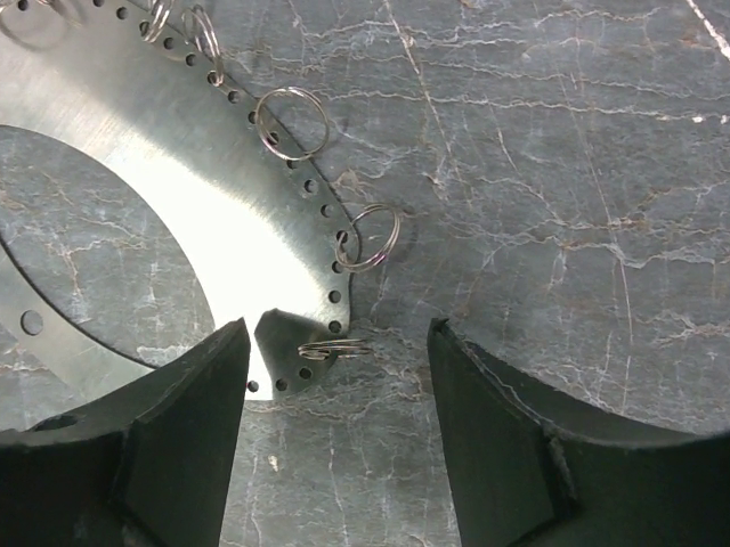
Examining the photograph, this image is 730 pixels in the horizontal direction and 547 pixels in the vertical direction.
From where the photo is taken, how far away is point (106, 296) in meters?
0.166

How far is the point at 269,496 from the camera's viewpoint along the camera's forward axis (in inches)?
6.49

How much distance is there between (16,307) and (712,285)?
228mm

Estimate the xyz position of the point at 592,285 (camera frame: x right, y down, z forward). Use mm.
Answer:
(69, 4, 154)

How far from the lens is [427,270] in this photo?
15.7 centimetres

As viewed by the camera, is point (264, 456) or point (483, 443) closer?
point (483, 443)

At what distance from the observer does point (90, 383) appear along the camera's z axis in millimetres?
168

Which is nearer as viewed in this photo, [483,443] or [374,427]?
[483,443]

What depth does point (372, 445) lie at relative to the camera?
16.1cm

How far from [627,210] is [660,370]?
0.050m

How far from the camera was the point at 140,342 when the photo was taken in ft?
0.543

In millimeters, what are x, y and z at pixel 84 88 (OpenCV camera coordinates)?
(-95, -63, 162)

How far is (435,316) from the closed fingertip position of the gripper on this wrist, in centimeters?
3.2

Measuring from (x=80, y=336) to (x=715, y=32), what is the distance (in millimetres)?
223

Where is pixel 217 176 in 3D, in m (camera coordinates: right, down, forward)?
(-0.049, -0.032, 0.161)

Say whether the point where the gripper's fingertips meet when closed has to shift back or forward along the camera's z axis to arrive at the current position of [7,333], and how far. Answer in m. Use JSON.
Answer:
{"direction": "forward", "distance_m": 0.020}

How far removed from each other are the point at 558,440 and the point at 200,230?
0.131 meters

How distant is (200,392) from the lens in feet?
0.318

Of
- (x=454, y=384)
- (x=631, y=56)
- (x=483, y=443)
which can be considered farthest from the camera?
(x=631, y=56)

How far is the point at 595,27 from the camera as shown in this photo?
0.150 metres

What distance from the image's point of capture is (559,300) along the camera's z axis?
15.5 cm

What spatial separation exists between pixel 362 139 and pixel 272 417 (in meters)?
0.096

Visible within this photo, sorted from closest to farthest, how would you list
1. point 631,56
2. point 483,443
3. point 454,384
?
1. point 483,443
2. point 454,384
3. point 631,56

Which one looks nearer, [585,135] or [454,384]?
[454,384]

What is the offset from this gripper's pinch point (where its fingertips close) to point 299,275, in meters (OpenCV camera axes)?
(-0.013, -0.017, 0.011)

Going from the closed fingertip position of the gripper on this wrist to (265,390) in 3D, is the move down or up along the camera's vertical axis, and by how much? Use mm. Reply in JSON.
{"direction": "down", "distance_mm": 22}
